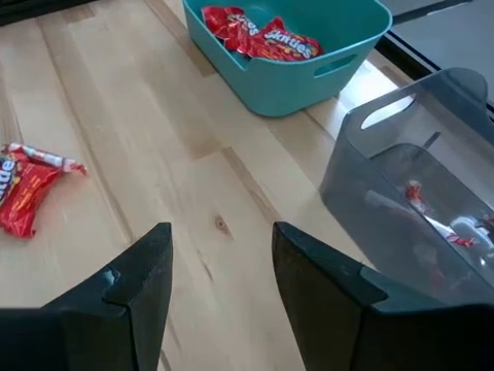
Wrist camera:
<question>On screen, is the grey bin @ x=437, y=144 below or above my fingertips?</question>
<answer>Above.</answer>
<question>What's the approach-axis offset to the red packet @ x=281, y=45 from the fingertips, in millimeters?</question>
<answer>299</answer>
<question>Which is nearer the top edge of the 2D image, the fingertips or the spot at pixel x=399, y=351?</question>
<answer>The fingertips.</answer>
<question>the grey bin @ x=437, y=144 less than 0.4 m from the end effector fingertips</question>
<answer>Yes.</answer>
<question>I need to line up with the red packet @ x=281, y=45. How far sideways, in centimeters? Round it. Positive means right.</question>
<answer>8</answer>
